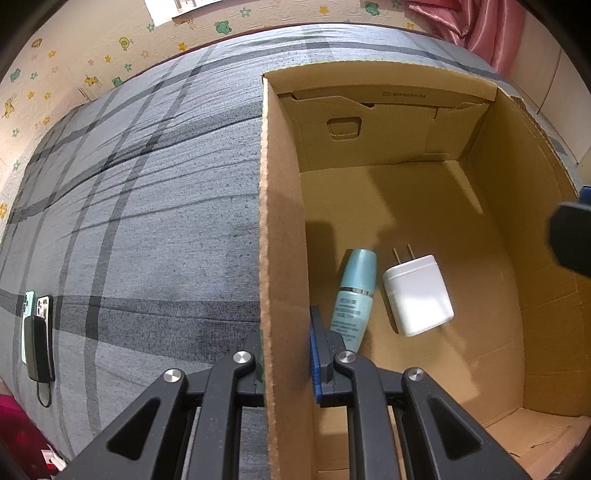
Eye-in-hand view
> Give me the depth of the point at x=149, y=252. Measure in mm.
214 millimeters
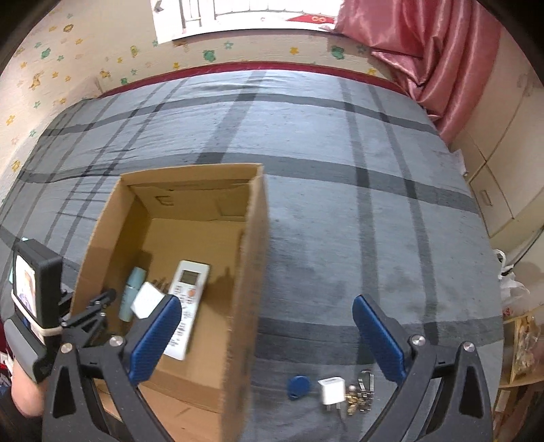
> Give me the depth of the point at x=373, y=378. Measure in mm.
204 millimeters
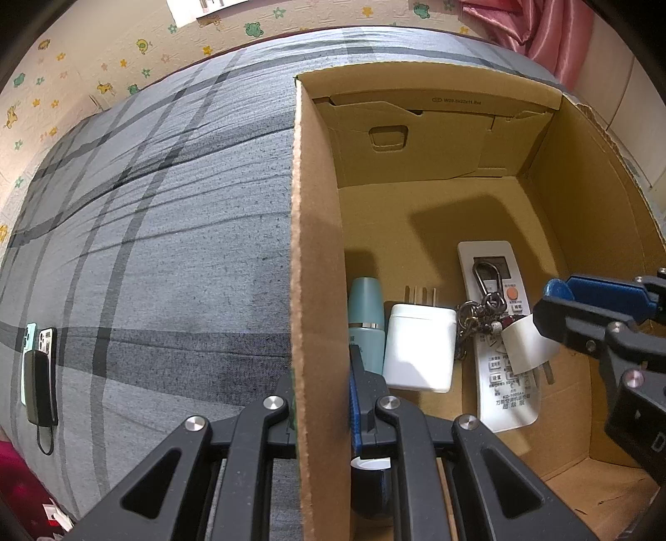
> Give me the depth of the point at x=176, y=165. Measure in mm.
286 millimeters
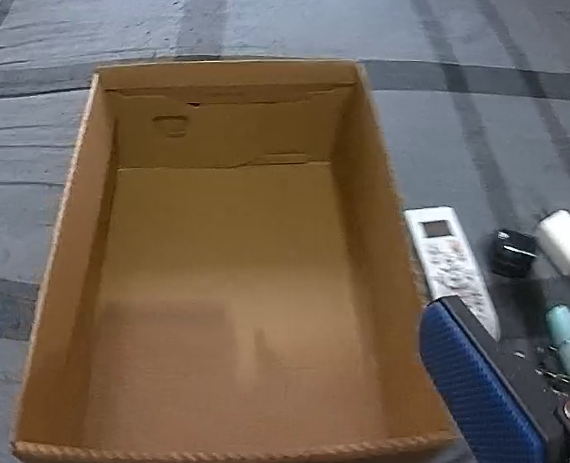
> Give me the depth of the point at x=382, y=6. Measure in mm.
661 millimeters
